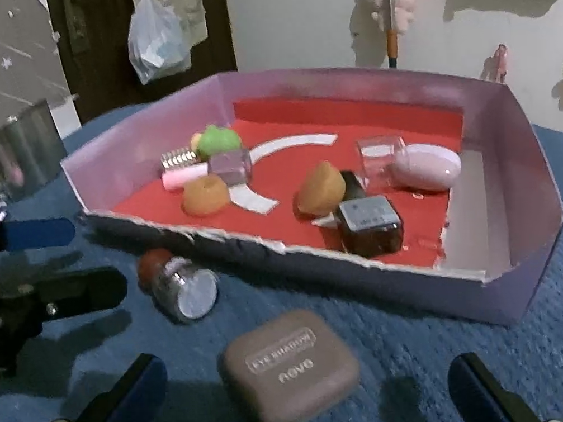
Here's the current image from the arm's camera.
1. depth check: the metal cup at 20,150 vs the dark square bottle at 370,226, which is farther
metal cup
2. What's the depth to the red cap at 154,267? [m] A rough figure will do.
0.18
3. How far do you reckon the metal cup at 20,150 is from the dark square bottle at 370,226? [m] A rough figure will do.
0.45
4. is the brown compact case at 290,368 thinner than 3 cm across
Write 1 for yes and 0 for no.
0
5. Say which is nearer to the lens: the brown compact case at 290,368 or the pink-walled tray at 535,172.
brown compact case
